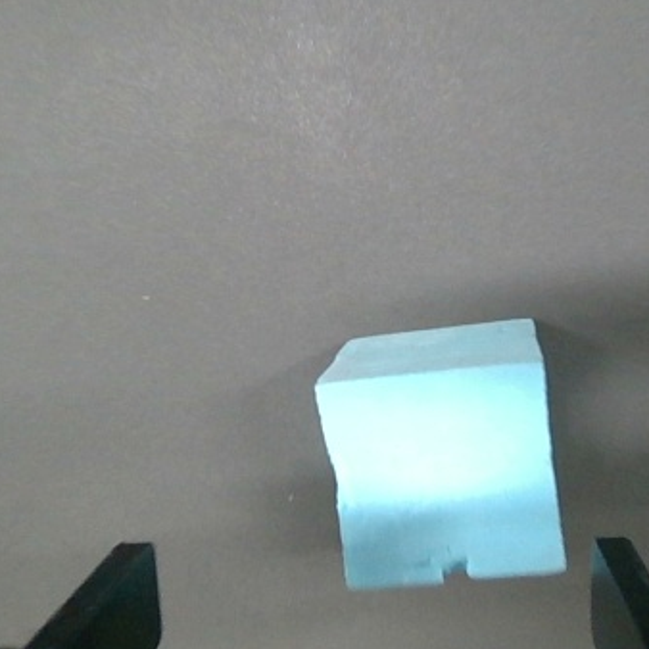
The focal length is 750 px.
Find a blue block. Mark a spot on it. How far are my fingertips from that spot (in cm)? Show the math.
Where the fingertips would meet: at (377, 589), depth ≈ 16.4 cm
Blue block: at (432, 415), depth ≈ 19.5 cm
Ahead = object depth − fingertip depth = 19.5 − 16.4 = 3.1 cm
Right of the fingertips ≈ 1.3 cm
Down from the fingertips ≈ -3.4 cm
Distance = √(ahead² + right² + down²) = √(3.1² + 1.3² + (-3.4)²) = 4.8 cm
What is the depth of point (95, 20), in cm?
24.8
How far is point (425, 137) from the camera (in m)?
0.25
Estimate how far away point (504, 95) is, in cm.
24.2
